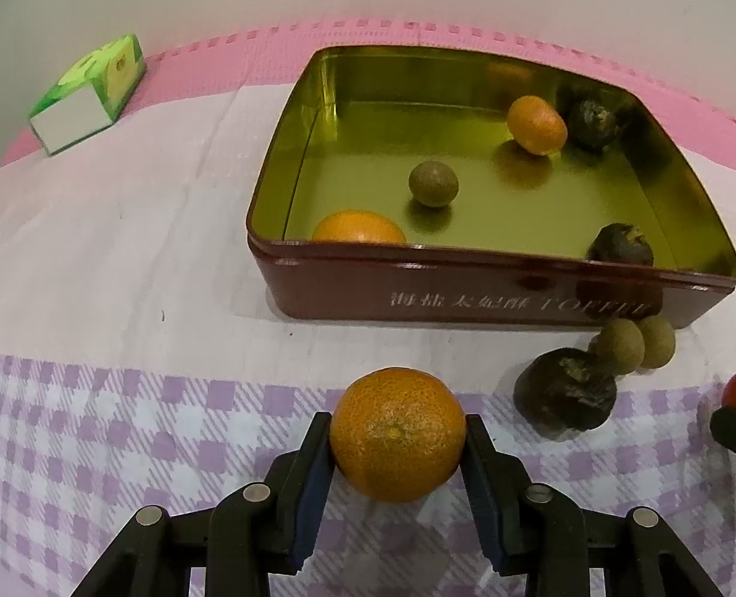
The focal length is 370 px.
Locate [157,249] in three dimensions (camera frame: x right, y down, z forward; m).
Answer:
(-0.120, -0.030, 0.186)

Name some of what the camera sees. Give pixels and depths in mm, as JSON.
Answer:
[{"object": "dark fruit", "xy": [565, 389], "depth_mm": 116}, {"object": "dark red tin", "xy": [333, 286], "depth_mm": 137}, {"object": "brown longan", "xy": [432, 182], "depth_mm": 174}, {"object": "orange mandarin", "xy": [397, 434], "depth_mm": 93}]

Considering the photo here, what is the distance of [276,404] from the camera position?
0.468 feet

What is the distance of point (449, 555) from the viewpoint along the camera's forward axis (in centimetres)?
11.1

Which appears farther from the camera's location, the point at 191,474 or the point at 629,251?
the point at 629,251

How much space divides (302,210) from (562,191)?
0.155 m

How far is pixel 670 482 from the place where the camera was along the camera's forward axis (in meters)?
0.114

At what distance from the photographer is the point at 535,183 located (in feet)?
0.668

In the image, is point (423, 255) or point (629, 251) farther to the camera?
point (629, 251)

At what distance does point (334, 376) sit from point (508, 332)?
78 millimetres

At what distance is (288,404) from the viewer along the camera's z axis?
0.143 metres

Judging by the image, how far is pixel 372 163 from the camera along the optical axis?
0.211 m

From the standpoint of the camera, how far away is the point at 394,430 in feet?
0.308

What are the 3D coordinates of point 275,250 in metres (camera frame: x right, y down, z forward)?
(-0.031, -0.016, 0.123)

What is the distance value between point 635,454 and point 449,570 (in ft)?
0.321

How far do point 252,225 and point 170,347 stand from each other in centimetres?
7.6

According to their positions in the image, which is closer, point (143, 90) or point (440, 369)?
point (440, 369)

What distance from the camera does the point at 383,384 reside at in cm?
10.4
